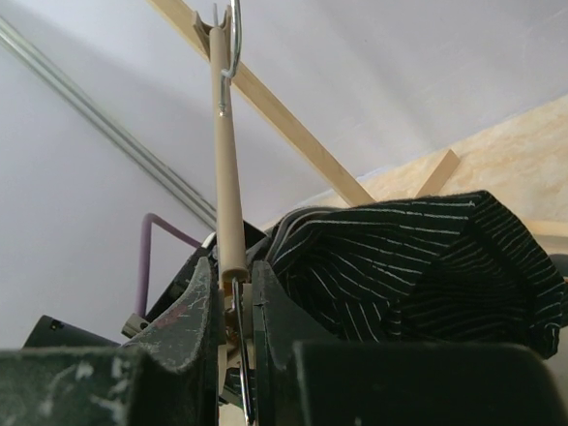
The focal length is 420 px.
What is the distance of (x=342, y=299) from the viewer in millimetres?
170

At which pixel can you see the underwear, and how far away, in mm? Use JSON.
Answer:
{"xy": [417, 260], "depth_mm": 164}

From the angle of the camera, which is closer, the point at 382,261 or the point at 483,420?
the point at 483,420

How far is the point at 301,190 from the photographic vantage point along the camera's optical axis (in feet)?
2.650

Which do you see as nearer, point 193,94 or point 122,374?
point 122,374

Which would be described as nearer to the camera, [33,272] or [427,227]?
[427,227]

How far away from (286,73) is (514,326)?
1.705 feet

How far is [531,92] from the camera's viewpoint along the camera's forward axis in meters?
0.508

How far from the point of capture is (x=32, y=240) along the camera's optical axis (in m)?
0.746

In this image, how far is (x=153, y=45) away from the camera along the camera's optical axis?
2.304 ft

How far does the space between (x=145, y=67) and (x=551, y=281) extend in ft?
2.408

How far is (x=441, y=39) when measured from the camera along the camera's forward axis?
1.671 ft

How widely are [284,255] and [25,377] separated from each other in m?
0.131

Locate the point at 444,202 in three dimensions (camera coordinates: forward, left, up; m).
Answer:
(0.161, -0.060, 0.004)

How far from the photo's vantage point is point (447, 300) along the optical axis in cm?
18.2

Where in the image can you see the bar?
(225, 159)

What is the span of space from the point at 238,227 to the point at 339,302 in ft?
0.180

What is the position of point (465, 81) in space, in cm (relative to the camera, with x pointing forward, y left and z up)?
(53.2, -22.5, 16.3)

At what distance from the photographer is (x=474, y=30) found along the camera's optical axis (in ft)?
1.601
